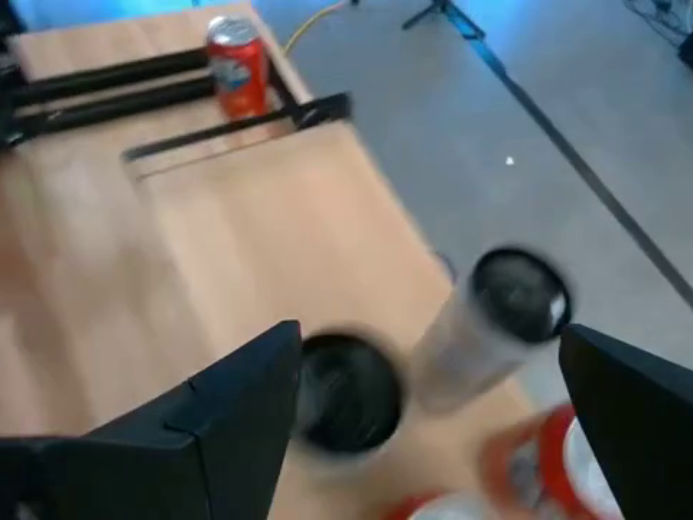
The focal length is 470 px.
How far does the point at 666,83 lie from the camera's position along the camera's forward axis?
7.189 feet

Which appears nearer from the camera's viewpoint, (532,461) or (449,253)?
(532,461)

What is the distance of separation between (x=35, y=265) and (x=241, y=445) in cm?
55.0

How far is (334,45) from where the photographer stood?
2045 mm

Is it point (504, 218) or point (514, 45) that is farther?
point (514, 45)

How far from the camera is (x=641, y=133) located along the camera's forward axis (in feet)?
6.548

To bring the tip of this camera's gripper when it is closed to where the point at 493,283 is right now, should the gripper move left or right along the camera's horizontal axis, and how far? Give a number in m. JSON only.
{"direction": "right", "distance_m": 0.049}

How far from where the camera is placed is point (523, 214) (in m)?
1.704

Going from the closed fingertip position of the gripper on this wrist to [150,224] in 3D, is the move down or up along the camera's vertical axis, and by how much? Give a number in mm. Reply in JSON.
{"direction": "up", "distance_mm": 59}

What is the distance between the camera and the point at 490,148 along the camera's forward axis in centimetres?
184.9

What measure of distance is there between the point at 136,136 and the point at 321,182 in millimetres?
319

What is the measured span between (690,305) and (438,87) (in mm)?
1326

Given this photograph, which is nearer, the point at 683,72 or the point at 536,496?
the point at 536,496

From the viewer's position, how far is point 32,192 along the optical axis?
0.569m

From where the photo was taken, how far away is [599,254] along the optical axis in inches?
64.94

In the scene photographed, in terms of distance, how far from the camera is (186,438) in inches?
2.38

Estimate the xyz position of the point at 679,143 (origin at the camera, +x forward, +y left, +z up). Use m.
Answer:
(1.992, -1.544, 0.541)

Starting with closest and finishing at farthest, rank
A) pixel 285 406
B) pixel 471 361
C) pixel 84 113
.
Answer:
pixel 285 406
pixel 471 361
pixel 84 113

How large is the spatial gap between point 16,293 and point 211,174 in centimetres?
25.8

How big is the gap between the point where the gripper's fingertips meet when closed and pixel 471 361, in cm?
13.9

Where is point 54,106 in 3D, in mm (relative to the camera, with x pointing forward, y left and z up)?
(620, 361, 192)

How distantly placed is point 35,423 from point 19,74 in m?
0.409

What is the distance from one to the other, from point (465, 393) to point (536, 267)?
0.310 ft

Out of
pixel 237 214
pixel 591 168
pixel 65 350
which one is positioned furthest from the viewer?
pixel 591 168

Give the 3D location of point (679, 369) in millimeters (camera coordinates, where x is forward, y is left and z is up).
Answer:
(74, -58, -19)

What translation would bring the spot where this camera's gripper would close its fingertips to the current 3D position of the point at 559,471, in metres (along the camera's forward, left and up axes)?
(0.110, -0.081, -0.086)

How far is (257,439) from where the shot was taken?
8.1 centimetres
